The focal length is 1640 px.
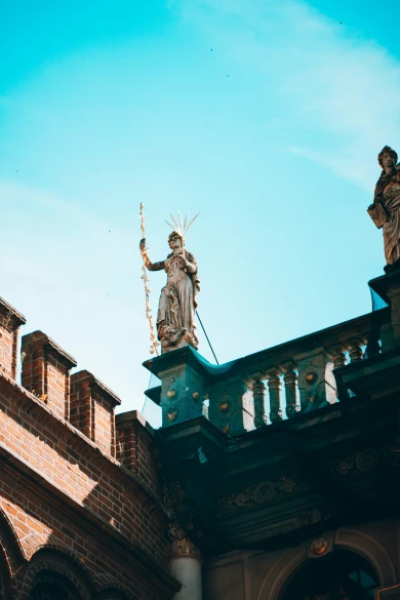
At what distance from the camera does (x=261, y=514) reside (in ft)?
69.8

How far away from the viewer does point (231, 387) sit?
22272 mm

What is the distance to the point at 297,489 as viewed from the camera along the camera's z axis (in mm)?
21140

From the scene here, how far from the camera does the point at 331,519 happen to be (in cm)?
2081

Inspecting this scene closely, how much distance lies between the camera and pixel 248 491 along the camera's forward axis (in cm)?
2148

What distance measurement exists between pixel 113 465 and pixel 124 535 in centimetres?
89

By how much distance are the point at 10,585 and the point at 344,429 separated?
501cm

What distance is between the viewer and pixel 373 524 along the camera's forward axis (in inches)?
814

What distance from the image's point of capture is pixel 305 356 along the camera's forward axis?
21860 millimetres

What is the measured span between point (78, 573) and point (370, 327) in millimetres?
5089

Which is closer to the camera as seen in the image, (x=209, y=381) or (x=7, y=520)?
(x=7, y=520)

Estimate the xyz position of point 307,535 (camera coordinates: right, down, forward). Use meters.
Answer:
(1.37, 3.01, 21.01)

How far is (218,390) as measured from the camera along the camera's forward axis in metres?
22.4

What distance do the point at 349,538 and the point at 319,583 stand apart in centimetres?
76

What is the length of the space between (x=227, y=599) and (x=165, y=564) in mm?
908

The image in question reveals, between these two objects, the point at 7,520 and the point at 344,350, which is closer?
the point at 7,520

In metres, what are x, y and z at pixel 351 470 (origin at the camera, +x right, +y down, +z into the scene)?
(1.90, 2.14, 20.73)

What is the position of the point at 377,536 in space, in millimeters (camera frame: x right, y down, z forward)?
(2219, 2955, 20566)

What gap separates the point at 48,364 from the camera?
65.5ft

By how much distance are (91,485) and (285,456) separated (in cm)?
265
